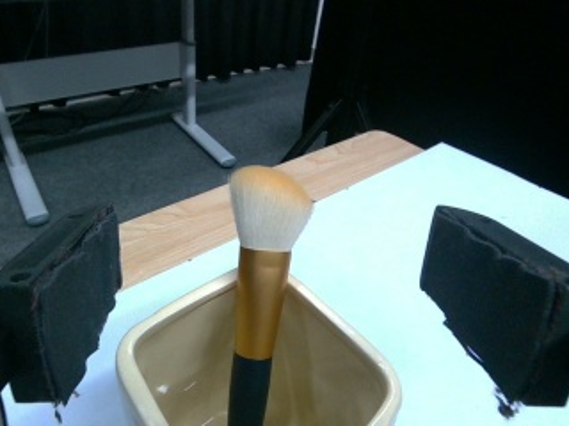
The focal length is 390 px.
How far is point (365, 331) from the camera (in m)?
0.28
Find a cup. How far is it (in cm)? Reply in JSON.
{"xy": [340, 355], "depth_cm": 15.6}
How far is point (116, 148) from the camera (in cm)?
167.1
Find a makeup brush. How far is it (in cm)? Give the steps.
Pixel: (264, 267)
Edges: (269, 386), (271, 169)
Size in pixels = sqrt((271 - 269)^2 + (386 - 169)^2) = 217 px
True size: about 9.0 cm
Distance = focal length * true size / size in pixels = 390 * 9.0 / 217 = 16.2 cm
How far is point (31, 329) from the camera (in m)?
0.06
